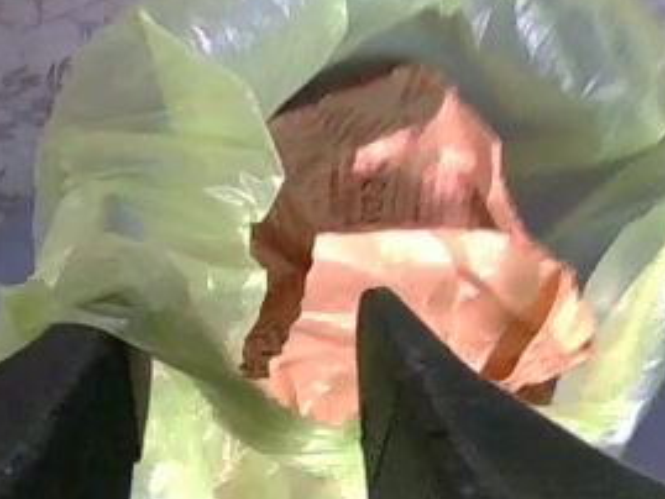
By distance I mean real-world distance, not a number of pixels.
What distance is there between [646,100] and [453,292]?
9.5cm

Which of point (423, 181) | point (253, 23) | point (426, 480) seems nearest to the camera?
point (426, 480)

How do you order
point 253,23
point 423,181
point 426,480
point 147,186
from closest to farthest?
point 426,480 → point 147,186 → point 253,23 → point 423,181

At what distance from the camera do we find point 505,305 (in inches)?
11.81

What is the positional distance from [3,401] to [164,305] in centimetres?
4.5

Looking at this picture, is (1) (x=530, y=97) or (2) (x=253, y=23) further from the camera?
(1) (x=530, y=97)

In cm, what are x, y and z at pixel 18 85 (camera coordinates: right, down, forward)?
(-16.5, -8.6, 48.9)

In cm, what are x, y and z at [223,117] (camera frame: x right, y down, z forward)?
(-2.1, -2.6, 18.5)

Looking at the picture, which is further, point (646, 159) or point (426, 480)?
point (646, 159)

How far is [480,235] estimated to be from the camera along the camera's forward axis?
295mm

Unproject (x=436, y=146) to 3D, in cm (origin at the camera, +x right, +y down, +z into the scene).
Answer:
(3.3, -3.3, 31.1)

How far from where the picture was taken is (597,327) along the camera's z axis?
302 millimetres

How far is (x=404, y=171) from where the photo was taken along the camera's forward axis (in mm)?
307

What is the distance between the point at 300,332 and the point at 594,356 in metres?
0.091

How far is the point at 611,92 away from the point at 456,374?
235 mm

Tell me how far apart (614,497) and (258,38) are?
0.537 ft

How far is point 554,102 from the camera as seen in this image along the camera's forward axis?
1.052 ft

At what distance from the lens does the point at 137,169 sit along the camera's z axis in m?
0.180

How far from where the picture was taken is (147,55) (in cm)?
19.3

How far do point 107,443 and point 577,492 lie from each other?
2.20 inches

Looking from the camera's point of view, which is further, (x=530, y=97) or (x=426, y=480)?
(x=530, y=97)

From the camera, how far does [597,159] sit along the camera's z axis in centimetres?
33.7

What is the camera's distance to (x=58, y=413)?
0.090 m
